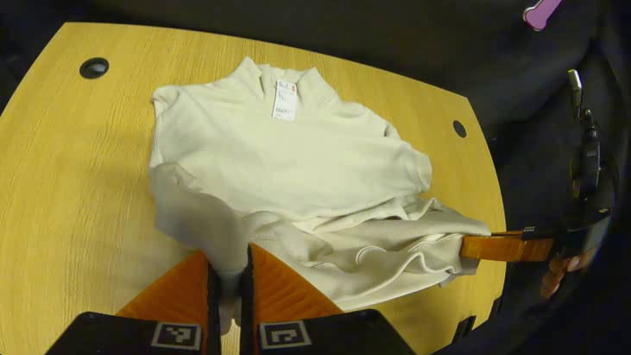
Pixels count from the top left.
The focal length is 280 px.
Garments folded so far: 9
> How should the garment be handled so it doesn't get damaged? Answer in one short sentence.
Grip the fabric gently and avoid pulling on the tag at the neck.
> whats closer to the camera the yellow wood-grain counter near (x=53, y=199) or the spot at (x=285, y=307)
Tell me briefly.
The spot at (x=285, y=307), by the look of it.
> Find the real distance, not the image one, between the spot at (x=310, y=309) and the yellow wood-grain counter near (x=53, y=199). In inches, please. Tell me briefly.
Estimated: 13.2 inches.
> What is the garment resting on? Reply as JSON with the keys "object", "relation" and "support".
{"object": "garment", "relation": "on", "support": "table"}
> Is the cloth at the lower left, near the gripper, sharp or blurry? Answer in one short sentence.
The cloth near the gripper at the lower left looks blurry.
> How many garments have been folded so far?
9 garments
